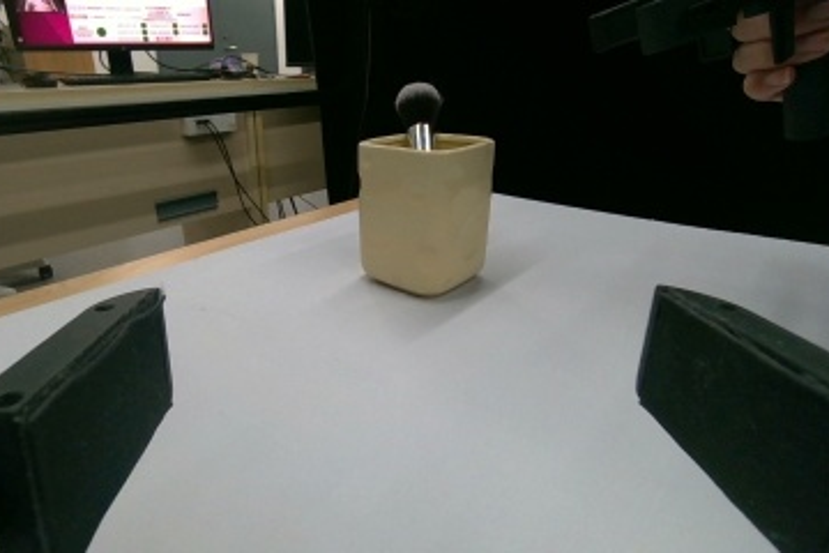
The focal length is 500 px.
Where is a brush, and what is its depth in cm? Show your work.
Pixel: (420, 97)
Edge pixels: (399, 116), (436, 116)
Span in the image = 436 - 399 = 37 px
Actual span ≈ 2.9 cm
Depth = focal length * actual span / span in the image = 500 * 2.9 / 37 = 39.2 cm
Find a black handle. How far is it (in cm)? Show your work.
Pixel: (809, 95)
Edge pixels: (809, 63), (809, 139)
Span in the image = 139 - 63 = 76 px
Actual span ≈ 4.3 cm
Depth = focal length * actual span / span in the image = 500 * 4.3 / 76 = 28.3 cm
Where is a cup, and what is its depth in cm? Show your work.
Pixel: (427, 190)
Edge pixels: (427, 150), (427, 296)
Span in the image = 296 - 150 = 146 px
Actual span ≈ 10.5 cm
Depth = focal length * actual span / span in the image = 500 * 10.5 / 146 = 36.0 cm
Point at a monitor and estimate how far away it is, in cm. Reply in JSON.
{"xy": [116, 28], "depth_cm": 157.9}
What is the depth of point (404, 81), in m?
1.31
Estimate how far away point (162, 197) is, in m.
1.51
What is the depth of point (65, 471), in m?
0.07
